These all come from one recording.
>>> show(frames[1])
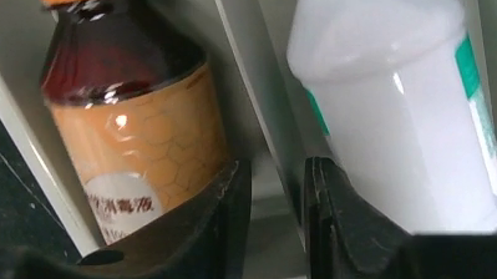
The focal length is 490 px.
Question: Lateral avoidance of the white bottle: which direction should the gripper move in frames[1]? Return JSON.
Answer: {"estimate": "left"}

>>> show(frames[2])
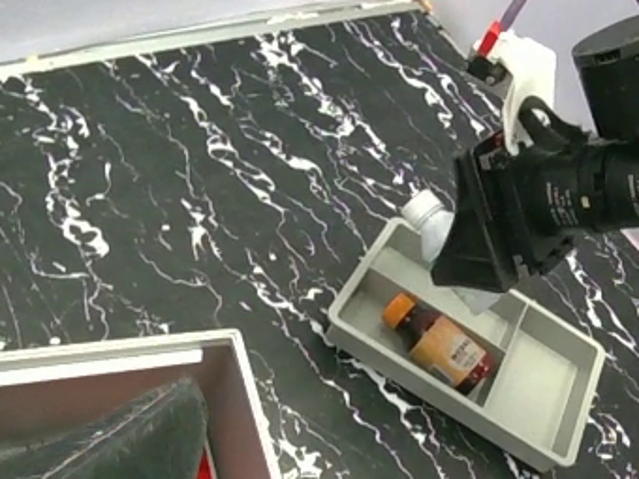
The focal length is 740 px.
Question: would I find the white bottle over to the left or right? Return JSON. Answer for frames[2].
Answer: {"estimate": "right"}

